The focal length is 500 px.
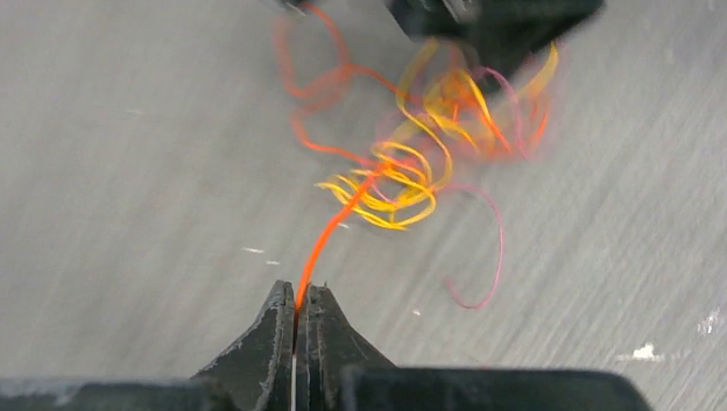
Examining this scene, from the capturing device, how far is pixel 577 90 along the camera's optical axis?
313 millimetres

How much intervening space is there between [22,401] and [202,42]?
14.89 inches

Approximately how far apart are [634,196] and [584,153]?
3.6 cm

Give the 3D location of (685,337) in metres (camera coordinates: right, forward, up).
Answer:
(0.176, 0.290, -0.073)

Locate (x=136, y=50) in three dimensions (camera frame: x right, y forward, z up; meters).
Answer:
(-0.177, 0.382, 0.121)

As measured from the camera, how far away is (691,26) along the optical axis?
30.4cm

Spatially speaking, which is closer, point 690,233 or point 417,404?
point 417,404

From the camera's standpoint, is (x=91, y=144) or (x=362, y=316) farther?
(x=91, y=144)

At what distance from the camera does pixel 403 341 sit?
32.1cm

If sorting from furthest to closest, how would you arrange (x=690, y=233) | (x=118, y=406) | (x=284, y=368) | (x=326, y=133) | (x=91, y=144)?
1. (x=91, y=144)
2. (x=326, y=133)
3. (x=690, y=233)
4. (x=284, y=368)
5. (x=118, y=406)

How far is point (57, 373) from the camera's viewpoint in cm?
37.5

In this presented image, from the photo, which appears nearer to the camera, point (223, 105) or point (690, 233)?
point (690, 233)

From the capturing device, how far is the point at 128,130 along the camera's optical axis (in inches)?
14.87

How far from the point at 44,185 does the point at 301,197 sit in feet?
0.740

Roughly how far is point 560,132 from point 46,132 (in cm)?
38.9

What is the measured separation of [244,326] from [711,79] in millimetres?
318

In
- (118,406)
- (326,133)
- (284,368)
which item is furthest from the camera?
(326,133)

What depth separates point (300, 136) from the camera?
34.7 centimetres

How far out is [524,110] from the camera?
31.8cm

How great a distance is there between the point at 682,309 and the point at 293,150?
25.0 centimetres

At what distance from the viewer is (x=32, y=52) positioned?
40.5 centimetres

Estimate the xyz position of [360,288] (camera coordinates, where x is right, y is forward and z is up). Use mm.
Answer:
(-3, 330, -54)

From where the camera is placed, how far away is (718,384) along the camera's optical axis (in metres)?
0.285
